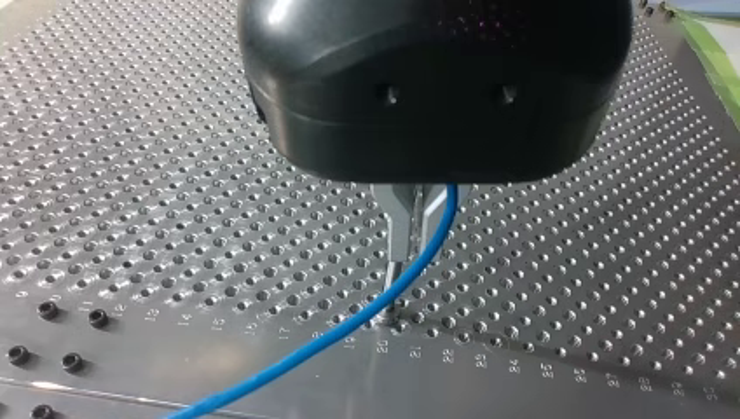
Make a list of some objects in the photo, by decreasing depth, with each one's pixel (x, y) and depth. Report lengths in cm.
1. green tape: [723, 77], 62.7 cm
2. black socket head screw: [98, 318], 31.4 cm
3. black socket head screw: [47, 309], 31.4 cm
4. black socket head screw: [72, 362], 29.2 cm
5. black socket head screw: [18, 355], 28.8 cm

